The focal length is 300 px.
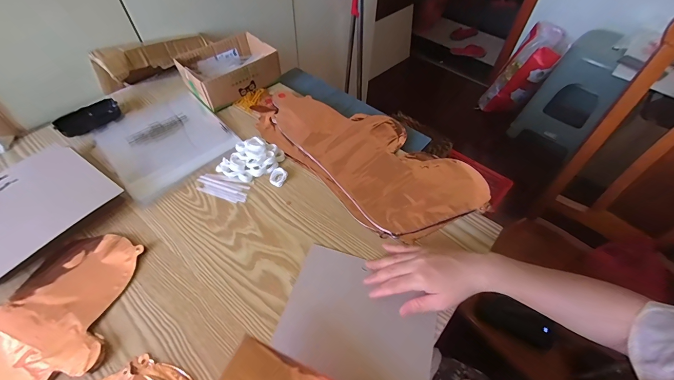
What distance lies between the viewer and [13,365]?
0.353m

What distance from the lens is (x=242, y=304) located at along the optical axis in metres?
0.406

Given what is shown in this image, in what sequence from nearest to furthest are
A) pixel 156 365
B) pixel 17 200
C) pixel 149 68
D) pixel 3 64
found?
1. pixel 156 365
2. pixel 17 200
3. pixel 3 64
4. pixel 149 68

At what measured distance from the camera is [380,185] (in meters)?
0.526

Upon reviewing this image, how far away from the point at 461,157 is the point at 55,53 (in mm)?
987

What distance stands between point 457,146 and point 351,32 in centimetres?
126.1

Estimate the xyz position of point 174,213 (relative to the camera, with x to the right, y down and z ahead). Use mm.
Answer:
(-262, 38, 491)

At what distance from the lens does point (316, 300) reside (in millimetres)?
408

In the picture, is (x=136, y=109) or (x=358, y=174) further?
(x=136, y=109)

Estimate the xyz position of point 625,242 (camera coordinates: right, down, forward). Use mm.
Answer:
(777, 142, 821)

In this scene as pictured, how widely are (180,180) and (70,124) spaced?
26.9cm

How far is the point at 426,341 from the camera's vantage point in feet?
1.261

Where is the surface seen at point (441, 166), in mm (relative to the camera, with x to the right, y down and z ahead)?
(189, -43, 549)

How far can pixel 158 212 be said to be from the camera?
1.611ft

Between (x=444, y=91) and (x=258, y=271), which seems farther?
(x=444, y=91)

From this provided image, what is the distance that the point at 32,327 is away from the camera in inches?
14.91

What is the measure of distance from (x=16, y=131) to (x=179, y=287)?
508 mm

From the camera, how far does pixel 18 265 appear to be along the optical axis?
0.416 m

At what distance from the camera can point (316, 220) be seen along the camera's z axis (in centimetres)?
48.9

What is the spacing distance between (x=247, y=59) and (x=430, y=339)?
0.694 m

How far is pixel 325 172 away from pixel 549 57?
1.686m

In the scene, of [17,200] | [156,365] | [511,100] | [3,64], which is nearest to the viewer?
[156,365]

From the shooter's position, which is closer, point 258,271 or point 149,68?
point 258,271
